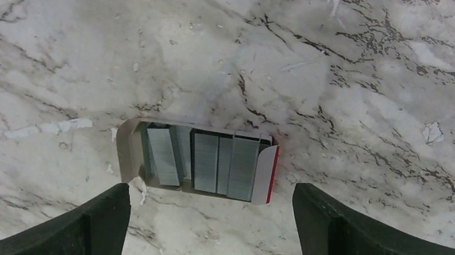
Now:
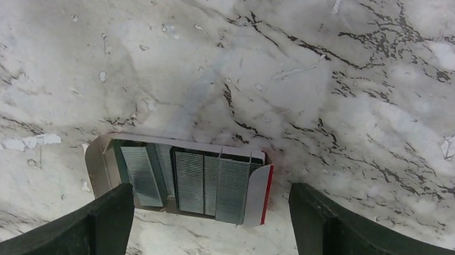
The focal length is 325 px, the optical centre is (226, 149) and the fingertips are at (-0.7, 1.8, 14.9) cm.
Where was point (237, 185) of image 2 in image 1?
[247, 164]
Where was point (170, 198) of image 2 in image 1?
[185, 180]
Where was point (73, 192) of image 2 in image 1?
[97, 174]
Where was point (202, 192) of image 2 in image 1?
[216, 172]
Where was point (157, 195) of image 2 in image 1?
[175, 175]
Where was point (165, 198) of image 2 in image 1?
[181, 179]
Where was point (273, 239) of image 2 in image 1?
[276, 221]
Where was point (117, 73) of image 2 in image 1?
[148, 64]
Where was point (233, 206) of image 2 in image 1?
[243, 185]
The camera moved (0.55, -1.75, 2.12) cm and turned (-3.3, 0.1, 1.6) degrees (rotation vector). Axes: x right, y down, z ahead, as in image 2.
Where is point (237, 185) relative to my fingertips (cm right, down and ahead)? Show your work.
In image 1: (247, 164)
Lens distortion: small
Corrected for the turn = (247, 164) rotated by (3.3, -0.1, -1.6) degrees = (247, 145)
Parallax in y = 145 - 185 = -40 px
Pixels from centre = 145 - 149 = -4 px
Depth = (focal length * move down - pixels from centre * move ahead) / parallax = (325 * (-1.75) - (-4) * 2.12) / (-40) = (-568.75 - (-8.48)) / (-40) = -560.27 / (-40) = 14.0 cm
Right of the camera = (x - centre x) * depth / focal length = (237 - 226) * 14.0 / 325 = 0.5 cm
Down from the camera = (y - centre y) * depth / focal length = (185 - 149) * 14.0 / 325 = 1.6 cm
Offset = (right, down, depth) - fingertips = (0.5, 1.6, 14.0) - (-0.7, 1.8, 14.9) = (1.2, -0.2, -0.9) cm
If I closed now, would that point be between the fingertips? yes
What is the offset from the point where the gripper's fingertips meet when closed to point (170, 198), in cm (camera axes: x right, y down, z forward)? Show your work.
In image 1: (185, 180)
Lens distortion: small
Corrected for the turn = (185, 180) rotated by (3.3, -0.1, -1.6) degrees = (185, 162)
Parallax in y = 162 - 198 = -36 px
Pixels from centre = 162 - 149 = 13 px
Depth = (focal length * move down - pixels from centre * move ahead) / parallax = (325 * (-1.75) - 13 * 2.12) / (-36) = (-568.75 - 27.56) / (-36) = -596.31 / (-36) = 16.6 cm
Right of the camera = (x - centre x) * depth / focal length = (170 - 226) * 16.6 / 325 = -2.9 cm
Down from the camera = (y - centre y) * depth / focal length = (198 - 149) * 16.6 / 325 = 2.5 cm
Offset = (right, down, depth) - fingertips = (-2.9, 2.5, 16.6) - (-0.7, 1.8, 14.9) = (-2.2, 0.7, 1.7) cm
If I closed now, would that point be between the fingertips? maybe
